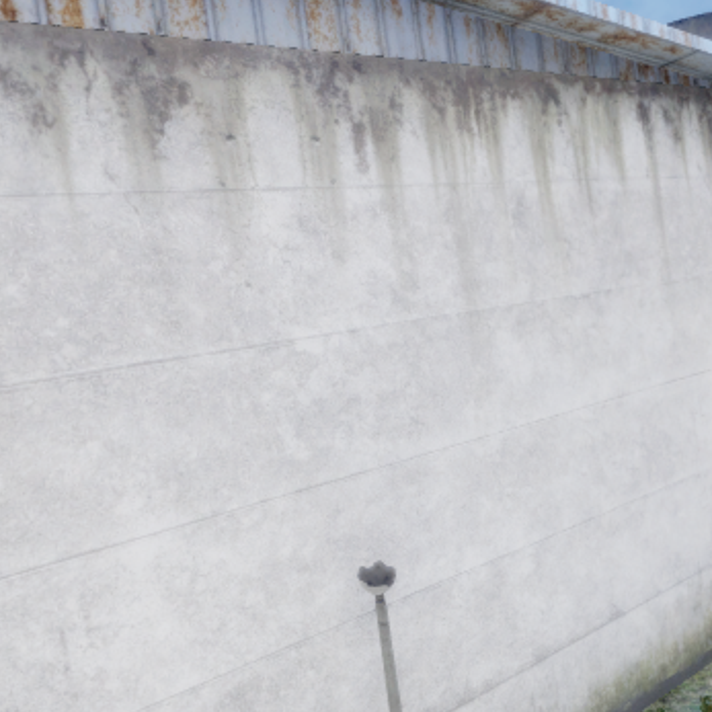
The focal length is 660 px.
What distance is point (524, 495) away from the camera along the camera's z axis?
7429 mm

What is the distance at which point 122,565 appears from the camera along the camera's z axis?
532cm

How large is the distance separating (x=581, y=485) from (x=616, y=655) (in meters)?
2.20

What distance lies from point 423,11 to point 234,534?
556 cm

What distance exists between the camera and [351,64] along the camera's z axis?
6.33 metres

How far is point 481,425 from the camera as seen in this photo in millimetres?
7125

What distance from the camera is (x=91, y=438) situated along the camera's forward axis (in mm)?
5202

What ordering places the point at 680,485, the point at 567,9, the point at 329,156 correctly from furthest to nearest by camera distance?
the point at 680,485 → the point at 567,9 → the point at 329,156

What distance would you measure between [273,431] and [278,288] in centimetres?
129

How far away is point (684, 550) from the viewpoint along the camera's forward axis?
8863mm

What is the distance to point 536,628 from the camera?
751cm

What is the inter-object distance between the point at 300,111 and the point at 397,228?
1465 millimetres

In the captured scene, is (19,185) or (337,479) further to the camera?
(337,479)

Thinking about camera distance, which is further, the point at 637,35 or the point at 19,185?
the point at 637,35

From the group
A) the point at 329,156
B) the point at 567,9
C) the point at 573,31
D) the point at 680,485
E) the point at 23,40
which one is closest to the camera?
the point at 23,40

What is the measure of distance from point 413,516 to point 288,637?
1.63 metres

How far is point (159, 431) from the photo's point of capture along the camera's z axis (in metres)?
5.45

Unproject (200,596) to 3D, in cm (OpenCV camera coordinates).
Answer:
(-129, 198, 563)

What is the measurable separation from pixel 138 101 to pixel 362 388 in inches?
126

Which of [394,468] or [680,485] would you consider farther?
[680,485]

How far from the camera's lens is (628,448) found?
8.32 meters

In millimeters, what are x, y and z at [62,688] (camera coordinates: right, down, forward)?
(-2184, 2471, 5124)

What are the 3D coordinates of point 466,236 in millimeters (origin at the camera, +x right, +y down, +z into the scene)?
(1214, -1306, 7034)
